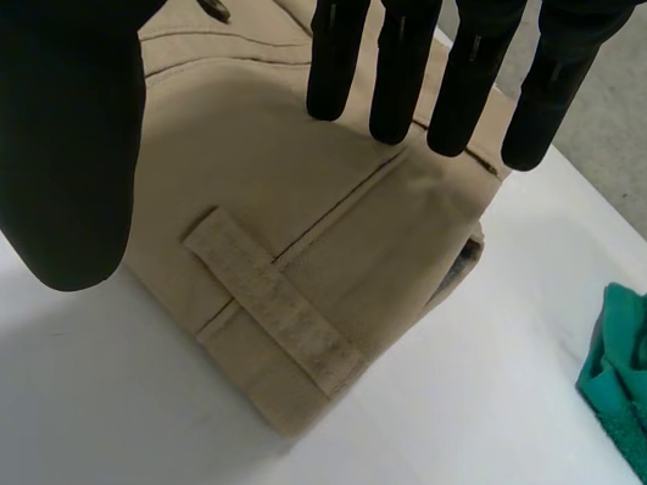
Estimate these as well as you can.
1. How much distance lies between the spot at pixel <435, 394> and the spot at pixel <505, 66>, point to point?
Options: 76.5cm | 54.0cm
54.0cm
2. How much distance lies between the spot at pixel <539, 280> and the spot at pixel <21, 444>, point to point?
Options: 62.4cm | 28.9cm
28.9cm
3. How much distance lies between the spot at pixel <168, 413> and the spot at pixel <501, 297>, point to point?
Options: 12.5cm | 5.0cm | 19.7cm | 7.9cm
19.7cm
